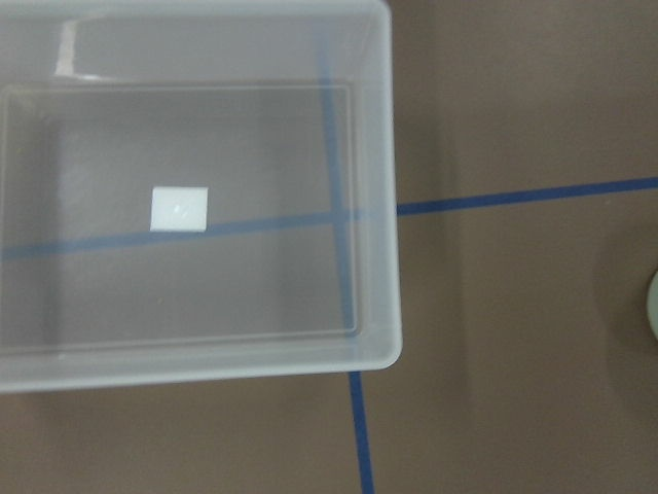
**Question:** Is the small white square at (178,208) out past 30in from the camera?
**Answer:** No.

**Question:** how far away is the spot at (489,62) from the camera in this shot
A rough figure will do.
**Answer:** 17in.

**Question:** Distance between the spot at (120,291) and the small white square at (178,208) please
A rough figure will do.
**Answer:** 3in.

